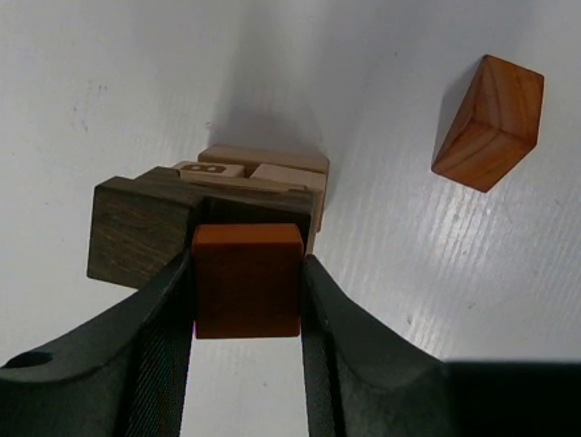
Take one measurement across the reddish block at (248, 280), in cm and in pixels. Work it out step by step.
True size ~ 3.2 cm
Edge pixels: (246, 223), (250, 337)
Apparent size = sqrt((250 - 246)**2 + (337 - 223)**2) = 114 px
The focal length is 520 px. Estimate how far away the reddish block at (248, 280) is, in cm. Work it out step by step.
Distance from the camera = focal length * true size / apparent size = 520 * 3.2 / 114 = 14.6 cm
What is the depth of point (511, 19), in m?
0.231
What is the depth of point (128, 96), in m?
0.264
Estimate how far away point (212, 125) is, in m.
0.262
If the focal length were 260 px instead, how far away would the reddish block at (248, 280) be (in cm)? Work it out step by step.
Distance from the camera = focal length * true size / apparent size = 260 * 3.2 / 114 = 7.3 cm
